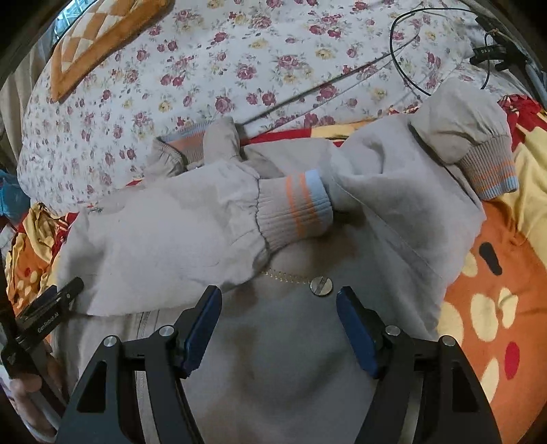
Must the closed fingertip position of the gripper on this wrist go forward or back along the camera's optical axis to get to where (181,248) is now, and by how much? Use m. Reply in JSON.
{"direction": "forward", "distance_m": 0.023}

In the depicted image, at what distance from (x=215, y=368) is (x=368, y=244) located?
13.5cm

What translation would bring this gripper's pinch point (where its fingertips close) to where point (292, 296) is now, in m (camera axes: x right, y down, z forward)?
(0.009, 0.005, 0.005)

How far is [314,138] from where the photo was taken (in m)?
0.21

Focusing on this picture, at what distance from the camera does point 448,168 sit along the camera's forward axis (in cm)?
15.8

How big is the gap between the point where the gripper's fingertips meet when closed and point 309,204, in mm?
59

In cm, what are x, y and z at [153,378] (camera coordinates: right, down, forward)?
(-3.9, 4.6, 4.6)

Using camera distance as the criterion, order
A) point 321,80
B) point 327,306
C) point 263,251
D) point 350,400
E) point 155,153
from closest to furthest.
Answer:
point 350,400 < point 327,306 < point 263,251 < point 321,80 < point 155,153

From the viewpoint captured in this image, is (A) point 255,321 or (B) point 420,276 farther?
(A) point 255,321

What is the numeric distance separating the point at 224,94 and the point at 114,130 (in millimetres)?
237

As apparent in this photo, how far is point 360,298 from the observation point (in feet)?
0.40

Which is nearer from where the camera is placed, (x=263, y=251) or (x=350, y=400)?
(x=350, y=400)

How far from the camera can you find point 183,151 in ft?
0.90

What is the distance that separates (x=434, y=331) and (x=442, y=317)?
25 millimetres

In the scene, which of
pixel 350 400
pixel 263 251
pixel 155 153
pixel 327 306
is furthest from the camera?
pixel 155 153

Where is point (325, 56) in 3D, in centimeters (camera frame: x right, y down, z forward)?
(7.1, -26.0, 21.9)

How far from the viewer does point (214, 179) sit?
169mm

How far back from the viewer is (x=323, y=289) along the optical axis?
0.13m

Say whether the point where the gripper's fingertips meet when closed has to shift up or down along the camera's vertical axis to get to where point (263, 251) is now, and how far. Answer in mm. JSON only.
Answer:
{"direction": "up", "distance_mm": 24}

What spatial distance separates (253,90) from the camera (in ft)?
0.82

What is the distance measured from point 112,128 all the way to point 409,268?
0.48 meters

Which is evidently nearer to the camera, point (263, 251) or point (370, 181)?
point (370, 181)

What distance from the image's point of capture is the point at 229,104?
259mm

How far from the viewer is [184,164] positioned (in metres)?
0.28

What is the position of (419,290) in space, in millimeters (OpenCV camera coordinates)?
(70, 28, 84)

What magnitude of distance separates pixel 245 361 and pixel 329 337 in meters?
0.05

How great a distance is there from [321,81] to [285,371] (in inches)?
12.89
